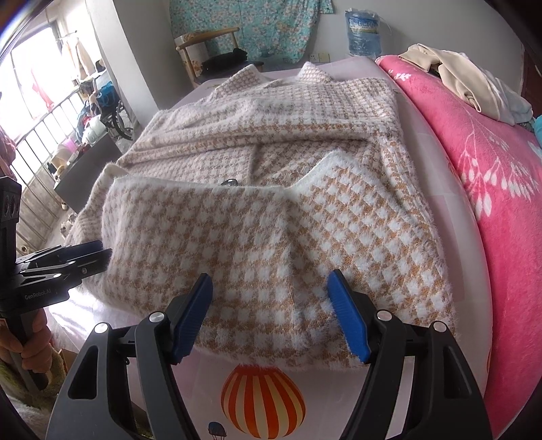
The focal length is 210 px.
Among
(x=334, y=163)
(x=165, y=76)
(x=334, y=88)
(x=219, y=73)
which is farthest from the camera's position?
(x=165, y=76)

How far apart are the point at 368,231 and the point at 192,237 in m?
0.117

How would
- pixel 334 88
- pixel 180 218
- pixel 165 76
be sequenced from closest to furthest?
pixel 180 218 → pixel 334 88 → pixel 165 76

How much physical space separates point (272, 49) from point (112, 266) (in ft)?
6.096

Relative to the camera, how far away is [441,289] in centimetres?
8.3

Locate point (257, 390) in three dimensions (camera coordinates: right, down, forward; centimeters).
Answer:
(-0.7, 11.5, 11.1)

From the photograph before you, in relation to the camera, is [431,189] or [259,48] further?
[259,48]

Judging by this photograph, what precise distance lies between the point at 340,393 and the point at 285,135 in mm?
243

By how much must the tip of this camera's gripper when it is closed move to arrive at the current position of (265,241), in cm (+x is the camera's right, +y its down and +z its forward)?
(-0.3, -2.5, 0.9)

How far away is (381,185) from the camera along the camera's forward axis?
5.44 inches

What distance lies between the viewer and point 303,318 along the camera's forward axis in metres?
0.103

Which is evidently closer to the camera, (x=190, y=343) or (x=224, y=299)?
(x=190, y=343)

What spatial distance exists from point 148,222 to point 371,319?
0.487ft

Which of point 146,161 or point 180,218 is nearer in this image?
point 180,218

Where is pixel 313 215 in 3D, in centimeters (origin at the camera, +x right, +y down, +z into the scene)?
(3.2, -0.7, 14.9)

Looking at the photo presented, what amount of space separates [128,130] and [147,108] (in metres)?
0.435

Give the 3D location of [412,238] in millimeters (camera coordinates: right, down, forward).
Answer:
(89, 9, 107)

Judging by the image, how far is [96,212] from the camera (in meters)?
0.220

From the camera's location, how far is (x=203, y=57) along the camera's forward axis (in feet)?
4.062

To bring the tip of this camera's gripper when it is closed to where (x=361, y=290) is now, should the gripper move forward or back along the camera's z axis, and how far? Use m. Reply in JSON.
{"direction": "back", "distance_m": 0.022}

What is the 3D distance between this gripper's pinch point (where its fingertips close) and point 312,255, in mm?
32

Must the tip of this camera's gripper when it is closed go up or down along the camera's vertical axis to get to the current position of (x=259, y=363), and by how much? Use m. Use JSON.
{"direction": "down", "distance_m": 0.042}

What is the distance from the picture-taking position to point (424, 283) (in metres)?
0.091

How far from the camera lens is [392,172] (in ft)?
0.505

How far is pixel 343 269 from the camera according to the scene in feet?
0.386

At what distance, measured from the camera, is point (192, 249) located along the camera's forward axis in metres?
0.132

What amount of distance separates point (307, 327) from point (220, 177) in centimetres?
16.9
